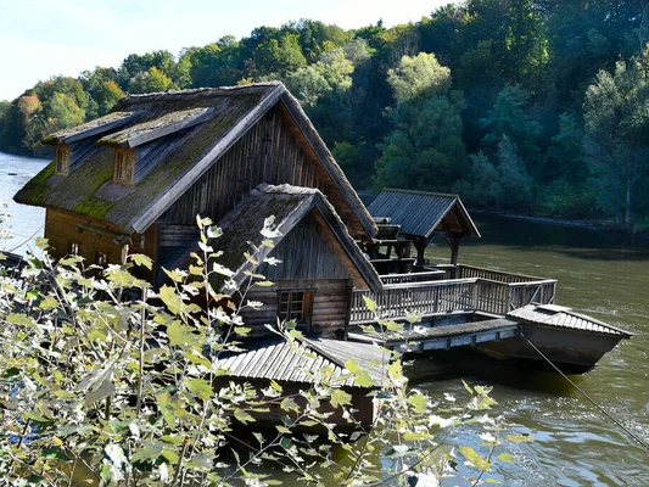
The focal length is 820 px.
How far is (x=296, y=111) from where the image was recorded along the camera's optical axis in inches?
712

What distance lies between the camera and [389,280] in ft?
73.5

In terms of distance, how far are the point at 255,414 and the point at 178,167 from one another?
577 centimetres

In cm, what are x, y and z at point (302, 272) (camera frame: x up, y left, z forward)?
(-58, 44, 1654)

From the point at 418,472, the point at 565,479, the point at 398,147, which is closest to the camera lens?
the point at 418,472

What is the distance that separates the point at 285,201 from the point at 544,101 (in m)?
65.4

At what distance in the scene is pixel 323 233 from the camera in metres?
16.5

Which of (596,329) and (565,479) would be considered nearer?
(565,479)

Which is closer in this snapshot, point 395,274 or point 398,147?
point 395,274

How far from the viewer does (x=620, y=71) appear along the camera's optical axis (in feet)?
190

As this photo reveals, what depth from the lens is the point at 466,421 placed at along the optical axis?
12.4ft

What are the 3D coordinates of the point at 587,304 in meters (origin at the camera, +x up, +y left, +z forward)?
(-2.30, -9.86, 30.64)

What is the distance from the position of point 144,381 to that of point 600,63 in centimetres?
7407

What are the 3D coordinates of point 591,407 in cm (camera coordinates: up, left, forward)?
(-395, -643, 1970)

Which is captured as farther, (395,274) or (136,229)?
(395,274)

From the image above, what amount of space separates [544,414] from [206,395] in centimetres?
1670

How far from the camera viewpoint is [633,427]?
59.9ft

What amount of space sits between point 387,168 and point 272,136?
52.8 m

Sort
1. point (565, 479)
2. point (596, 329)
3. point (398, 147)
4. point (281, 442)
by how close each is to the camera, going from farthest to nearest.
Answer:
point (398, 147) > point (596, 329) > point (565, 479) > point (281, 442)

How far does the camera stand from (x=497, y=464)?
15426 mm

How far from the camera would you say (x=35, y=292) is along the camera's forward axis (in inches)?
172

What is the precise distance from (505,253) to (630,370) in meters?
20.9

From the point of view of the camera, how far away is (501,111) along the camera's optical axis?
71.5 meters
